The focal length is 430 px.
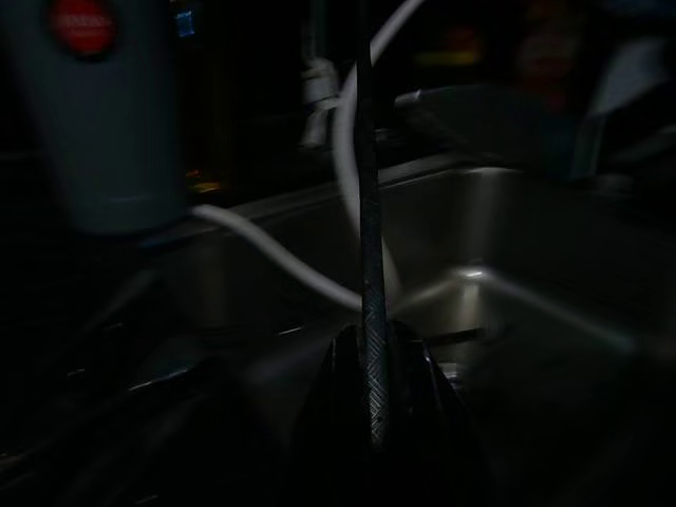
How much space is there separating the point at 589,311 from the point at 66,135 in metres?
0.602

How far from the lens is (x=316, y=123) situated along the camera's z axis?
0.502 metres

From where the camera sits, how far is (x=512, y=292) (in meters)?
0.613

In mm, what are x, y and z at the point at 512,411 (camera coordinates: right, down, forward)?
(181, 169, 457)

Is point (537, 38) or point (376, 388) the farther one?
point (537, 38)

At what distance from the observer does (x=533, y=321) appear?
0.576 meters

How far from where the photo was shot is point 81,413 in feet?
0.608

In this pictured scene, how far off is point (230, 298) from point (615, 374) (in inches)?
17.33

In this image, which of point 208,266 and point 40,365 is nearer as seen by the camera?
point 40,365

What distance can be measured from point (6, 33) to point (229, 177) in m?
0.213

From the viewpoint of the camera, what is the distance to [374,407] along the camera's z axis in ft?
0.261

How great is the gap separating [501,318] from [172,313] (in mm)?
460

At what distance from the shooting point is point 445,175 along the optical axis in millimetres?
589

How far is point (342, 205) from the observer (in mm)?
503

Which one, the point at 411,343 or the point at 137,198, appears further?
the point at 137,198

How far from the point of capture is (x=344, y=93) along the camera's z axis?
0.399m

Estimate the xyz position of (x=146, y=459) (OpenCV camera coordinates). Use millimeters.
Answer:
(-77, 80, 165)
